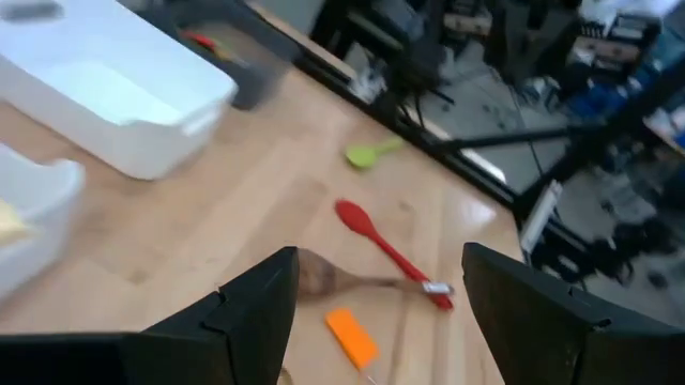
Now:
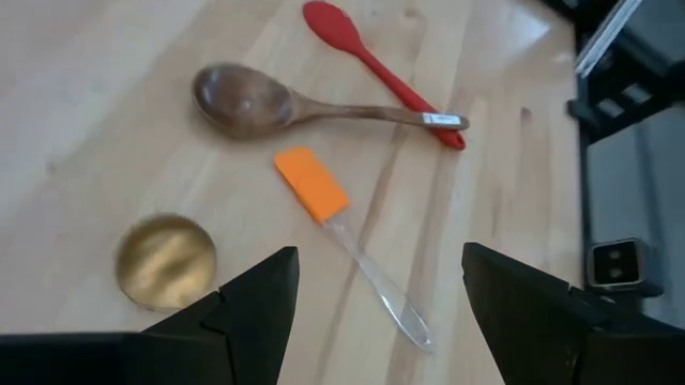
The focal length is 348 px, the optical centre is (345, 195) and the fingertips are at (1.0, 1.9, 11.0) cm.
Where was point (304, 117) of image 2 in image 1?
[343, 285]
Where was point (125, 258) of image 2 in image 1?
out of view
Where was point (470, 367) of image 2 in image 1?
out of view
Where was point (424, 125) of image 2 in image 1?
[424, 292]
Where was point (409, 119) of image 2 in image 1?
[414, 287]
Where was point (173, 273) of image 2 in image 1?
out of view
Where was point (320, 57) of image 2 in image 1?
[348, 239]
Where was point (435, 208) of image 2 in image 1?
[438, 359]
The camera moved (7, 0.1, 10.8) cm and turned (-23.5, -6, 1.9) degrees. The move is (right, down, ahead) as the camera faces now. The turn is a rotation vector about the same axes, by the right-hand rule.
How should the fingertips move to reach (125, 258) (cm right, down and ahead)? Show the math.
Match in image 1: out of view, so can't triangulate
Depth by eye: about 17.4 cm
Right of the camera = (x - centre x) * depth / focal length = (125 - 345) * 17.4 / 348 = -11.0 cm
Down from the camera = (y - centre y) * depth / focal length = (258 - 195) * 17.4 / 348 = 3.1 cm
Offset = (right, down, depth) - fingertips = (-11.0, 3.1, 17.4) - (1.0, 1.9, 11.0) = (-12.0, 1.2, 6.4) cm
Between the fingers? no
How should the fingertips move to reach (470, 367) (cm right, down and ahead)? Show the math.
Match in image 1: out of view, so can't triangulate
Depth by eye: about 24.8 cm
Right of the camera: about 9.0 cm
Down from the camera: about 12.4 cm
Offset = (right, down, depth) - fingertips = (9.0, 12.4, 24.8) - (1.0, 1.9, 11.0) = (8.0, 10.5, 13.8) cm
Between the fingers? no
